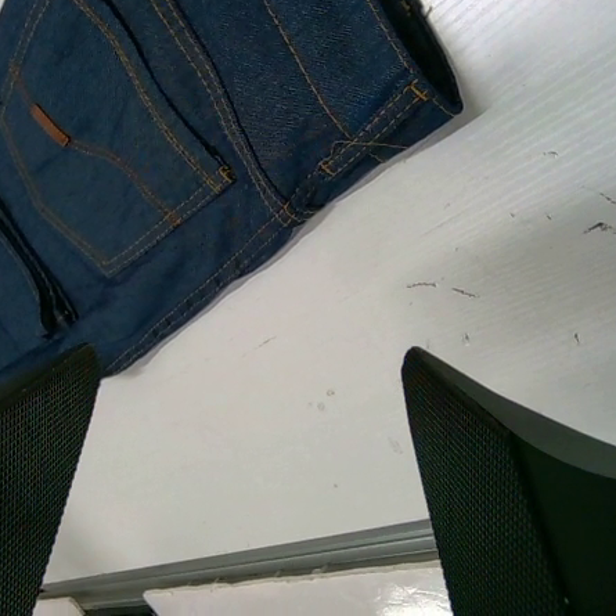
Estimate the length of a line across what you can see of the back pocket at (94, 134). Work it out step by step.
Actual span ≈ 14.9 cm
Edge pixels: (22, 32), (165, 234)
Span in the image = sqrt((165 - 22)^2 + (234 - 32)^2) = 247 px
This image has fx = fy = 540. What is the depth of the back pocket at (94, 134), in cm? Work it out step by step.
Distance = focal length * actual span / span in the image = 540 * 14.9 / 247 = 32.6 cm
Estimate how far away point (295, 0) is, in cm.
23.0
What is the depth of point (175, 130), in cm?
29.4
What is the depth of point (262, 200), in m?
0.280
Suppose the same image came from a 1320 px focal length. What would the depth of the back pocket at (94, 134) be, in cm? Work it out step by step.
Distance = focal length * actual span / span in the image = 1320 * 14.9 / 247 = 79.6 cm
